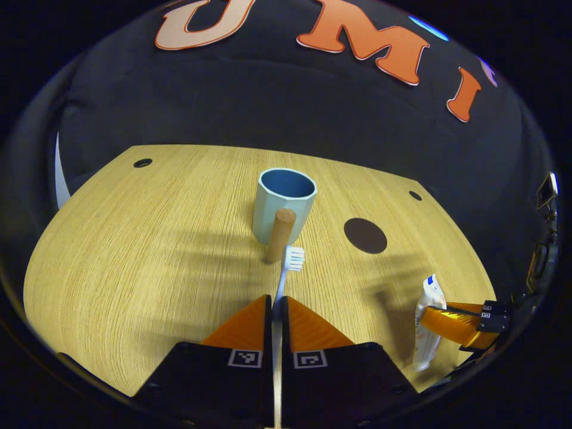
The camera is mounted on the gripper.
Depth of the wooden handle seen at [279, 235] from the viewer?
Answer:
22.0 centimetres
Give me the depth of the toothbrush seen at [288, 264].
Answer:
14.3 centimetres
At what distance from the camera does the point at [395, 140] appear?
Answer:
51.3 centimetres
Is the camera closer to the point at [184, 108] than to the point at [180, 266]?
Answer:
no
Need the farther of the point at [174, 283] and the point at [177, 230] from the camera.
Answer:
the point at [177, 230]
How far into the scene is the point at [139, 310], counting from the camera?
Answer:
15.1 centimetres
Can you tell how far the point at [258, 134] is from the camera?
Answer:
52.5 centimetres
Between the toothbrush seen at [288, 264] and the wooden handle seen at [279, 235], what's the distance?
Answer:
8.0 centimetres
